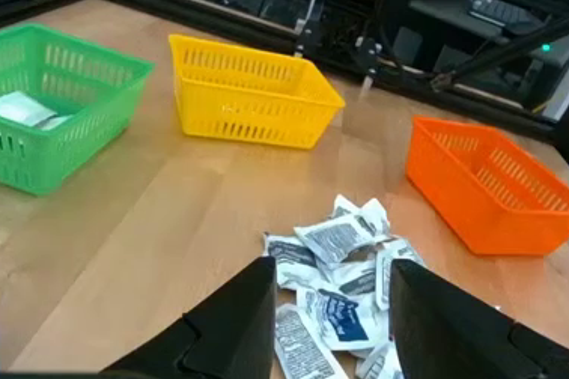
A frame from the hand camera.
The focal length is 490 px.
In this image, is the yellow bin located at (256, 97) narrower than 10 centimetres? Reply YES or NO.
NO

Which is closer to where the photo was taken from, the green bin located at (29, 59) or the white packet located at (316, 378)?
the white packet

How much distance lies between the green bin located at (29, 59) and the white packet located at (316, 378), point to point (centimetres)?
34.1 centimetres

